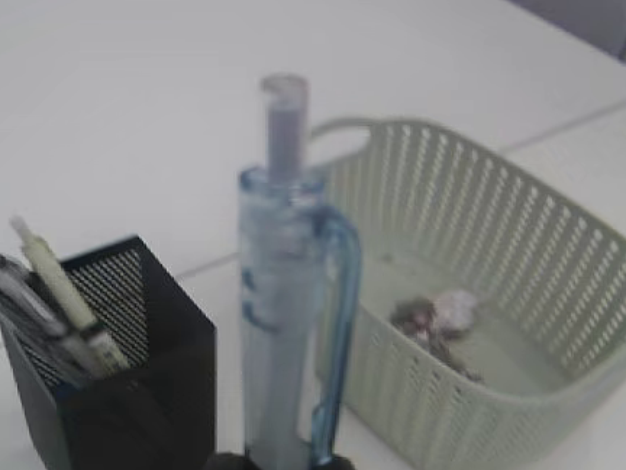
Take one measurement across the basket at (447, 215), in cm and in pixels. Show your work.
Real span: about 17.1 cm
Edge pixels: (350, 406), (533, 177)
Span in the image = sqrt((533 - 350)^2 + (406 - 177)^2) = 293 px
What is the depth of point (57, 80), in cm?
64.4
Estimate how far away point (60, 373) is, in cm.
32.7
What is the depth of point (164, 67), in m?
0.673
